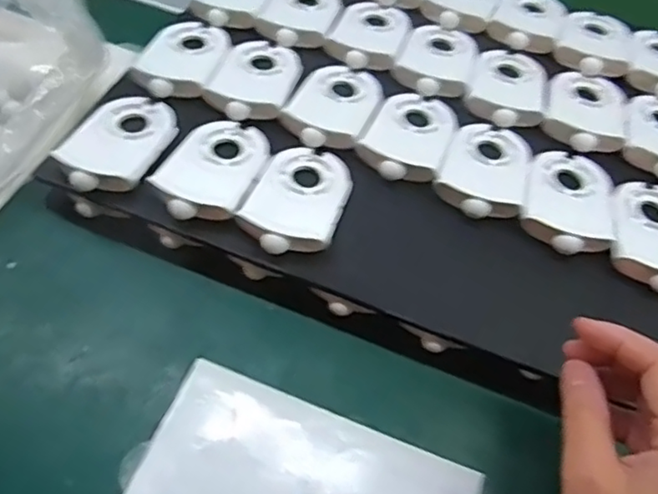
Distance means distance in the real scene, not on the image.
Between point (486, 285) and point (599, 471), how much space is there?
0.472ft

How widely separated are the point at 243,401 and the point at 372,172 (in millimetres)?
171

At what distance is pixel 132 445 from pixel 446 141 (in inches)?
10.99

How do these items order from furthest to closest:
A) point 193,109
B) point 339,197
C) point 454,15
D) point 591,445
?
point 454,15 > point 193,109 > point 339,197 > point 591,445

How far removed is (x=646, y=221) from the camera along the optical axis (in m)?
0.409

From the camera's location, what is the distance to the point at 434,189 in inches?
16.54

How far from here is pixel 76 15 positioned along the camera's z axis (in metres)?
0.424

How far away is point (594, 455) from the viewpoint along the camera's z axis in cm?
28.6

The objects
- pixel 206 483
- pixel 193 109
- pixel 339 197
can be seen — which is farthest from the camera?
pixel 193 109

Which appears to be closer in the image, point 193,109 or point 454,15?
point 193,109

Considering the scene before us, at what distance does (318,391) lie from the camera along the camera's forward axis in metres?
0.379

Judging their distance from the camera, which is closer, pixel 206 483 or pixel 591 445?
pixel 591 445

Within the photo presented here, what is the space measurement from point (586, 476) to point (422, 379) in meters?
0.120

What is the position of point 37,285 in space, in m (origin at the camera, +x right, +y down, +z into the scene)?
(-0.188, 0.024, 0.405)

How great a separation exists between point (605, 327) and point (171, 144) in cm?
28.8

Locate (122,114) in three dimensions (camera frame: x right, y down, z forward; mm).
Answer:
(-146, -94, 435)

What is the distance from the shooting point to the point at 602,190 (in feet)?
1.402

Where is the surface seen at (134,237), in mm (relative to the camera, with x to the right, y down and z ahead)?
(-132, -7, 424)

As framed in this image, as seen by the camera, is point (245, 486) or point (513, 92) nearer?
point (245, 486)

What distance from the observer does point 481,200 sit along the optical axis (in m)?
0.403

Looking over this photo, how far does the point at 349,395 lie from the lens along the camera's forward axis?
0.378 metres

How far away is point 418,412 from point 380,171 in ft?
0.508

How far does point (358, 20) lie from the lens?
50.6 cm
